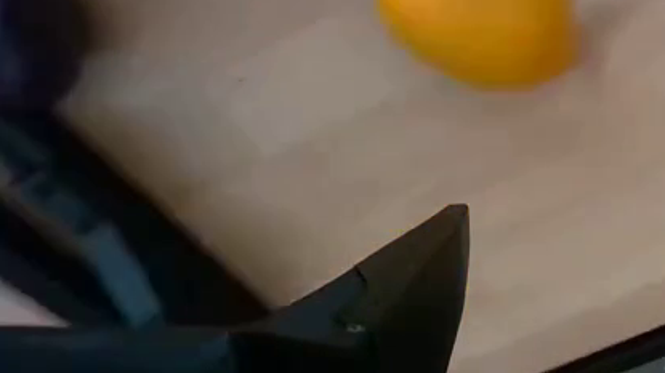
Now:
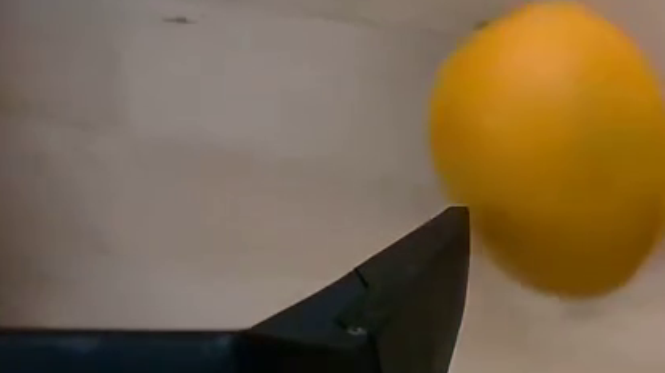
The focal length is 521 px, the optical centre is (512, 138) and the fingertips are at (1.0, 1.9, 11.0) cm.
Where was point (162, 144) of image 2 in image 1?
[288, 153]
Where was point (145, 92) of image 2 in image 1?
[257, 129]
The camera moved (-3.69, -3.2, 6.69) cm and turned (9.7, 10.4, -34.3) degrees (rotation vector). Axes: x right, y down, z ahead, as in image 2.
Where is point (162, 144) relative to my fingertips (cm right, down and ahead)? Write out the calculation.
Match in image 1: (288, 153)
Lens distortion: small
With the camera's turn undone = (288, 153) rotated by (-9.7, -10.4, 34.3) degrees = (180, 71)
Shift in y = 71 - 144 = -73 px
Pixels from centre = 71 - 138 = -67 px
Depth = (focal length * move down - pixels from centre * move ahead) / shift = (521 * (-3.2) - (-67) * 6.69) / (-73) = (-1667.2 - (-448.23)) / (-73) = -1218.97 / (-73) = 16.7 cm
Right of the camera ≈ -11.4 cm
Down from the camera ≈ 0.2 cm
From the fingertips = (right, down, depth) - fingertips = (-11.4, 0.2, 16.7) - (1.0, 1.9, 11.0) = (-12.4, -1.7, 5.7) cm
Between the fingers? no
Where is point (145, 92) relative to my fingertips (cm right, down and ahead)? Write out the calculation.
Match in image 1: (257, 129)
Lens distortion: small
With the camera's turn undone = (257, 129) rotated by (-9.7, -10.4, 34.3) degrees = (167, 30)
Shift in y = 30 - 92 = -62 px
Pixels from centre = 30 - 138 = -108 px
Depth = (focal length * move down - pixels from centre * move ahead) / shift = (521 * (-3.2) - (-108) * 6.69) / (-62) = (-1667.2 - (-722.52)) / (-62) = -944.68 / (-62) = 15.2 cm
Right of the camera ≈ -10.9 cm
Down from the camera ≈ -1.4 cm
From the fingertips = (right, down, depth) - fingertips = (-10.9, -1.4, 15.2) - (1.0, 1.9, 11.0) = (-11.9, -3.3, 4.2) cm
Between the fingers? no
